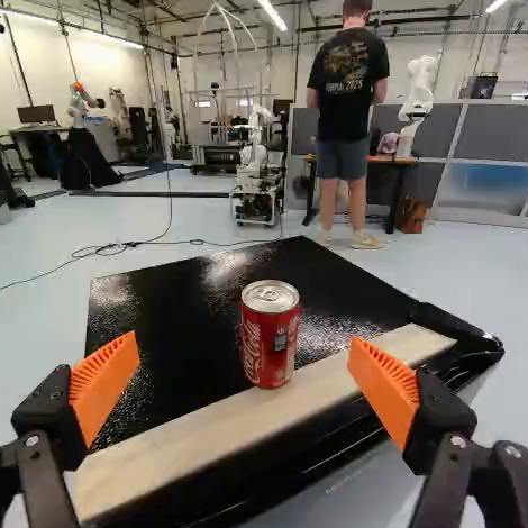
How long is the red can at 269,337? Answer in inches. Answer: Roughly 4.4 in
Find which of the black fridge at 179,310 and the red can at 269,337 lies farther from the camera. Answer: The black fridge
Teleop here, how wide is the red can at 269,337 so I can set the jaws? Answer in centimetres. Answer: Roughly 5.5 cm
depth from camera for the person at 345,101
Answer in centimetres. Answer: Roughly 202.5 cm
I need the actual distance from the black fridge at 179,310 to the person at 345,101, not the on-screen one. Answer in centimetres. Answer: Roughly 231.3 cm
